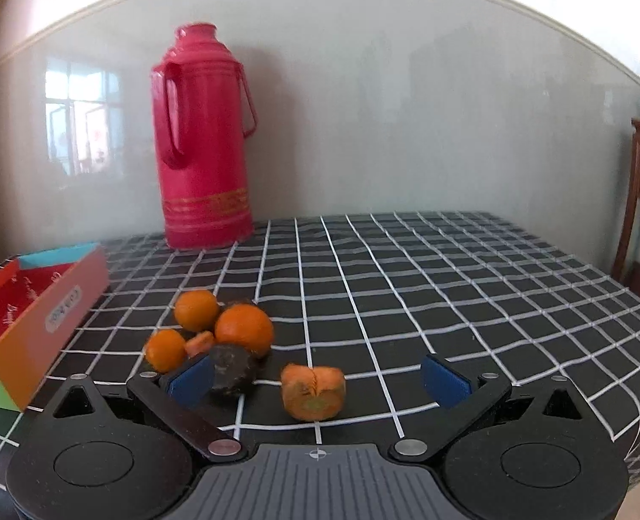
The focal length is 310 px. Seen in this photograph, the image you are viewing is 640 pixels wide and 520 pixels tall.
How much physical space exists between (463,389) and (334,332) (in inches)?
6.57

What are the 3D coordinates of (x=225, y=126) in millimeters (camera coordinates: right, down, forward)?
(-133, -191, 410)

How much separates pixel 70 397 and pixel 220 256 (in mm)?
360

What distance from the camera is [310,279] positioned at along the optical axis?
0.340 m

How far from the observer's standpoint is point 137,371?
201 mm

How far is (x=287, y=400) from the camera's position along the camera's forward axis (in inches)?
6.26

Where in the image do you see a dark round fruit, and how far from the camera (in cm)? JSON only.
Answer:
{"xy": [233, 370], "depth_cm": 17.8}

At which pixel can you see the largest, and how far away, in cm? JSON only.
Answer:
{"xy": [244, 329], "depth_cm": 20.2}

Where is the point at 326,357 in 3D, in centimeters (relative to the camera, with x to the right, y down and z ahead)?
(0.5, 7.0, 22.1)

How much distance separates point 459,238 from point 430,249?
0.082 metres

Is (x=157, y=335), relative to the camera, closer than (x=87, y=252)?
Yes

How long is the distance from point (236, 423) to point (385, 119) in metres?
0.554

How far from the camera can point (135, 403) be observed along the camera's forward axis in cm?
7.1

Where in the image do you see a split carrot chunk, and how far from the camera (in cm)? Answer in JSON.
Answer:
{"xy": [314, 391], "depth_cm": 15.3}

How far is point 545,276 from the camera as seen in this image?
0.323 m

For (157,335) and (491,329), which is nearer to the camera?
(157,335)

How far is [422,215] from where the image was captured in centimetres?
57.8

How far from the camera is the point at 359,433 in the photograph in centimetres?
15.5

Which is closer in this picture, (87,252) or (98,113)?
(87,252)

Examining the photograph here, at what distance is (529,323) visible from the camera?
238 millimetres
